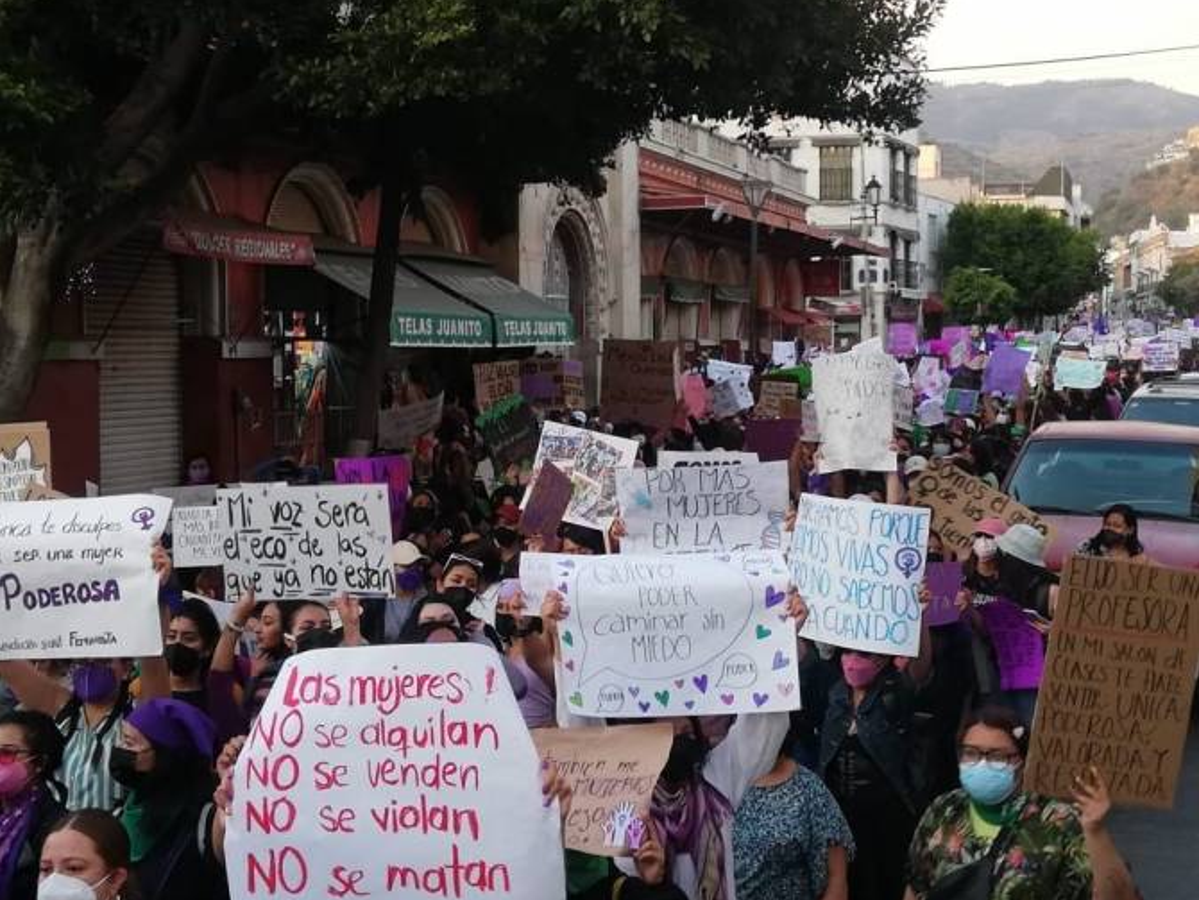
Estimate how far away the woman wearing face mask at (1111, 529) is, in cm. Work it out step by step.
Edge pixels: (1079, 551), (1144, 551)
True size ≈ 32.6 cm
Apparent size = 1144 - 1079 = 65 px
Focal length ≈ 1750 px
Depth = focal length * true size / apparent size = 1750 * 32.6 / 65 = 877.7 cm
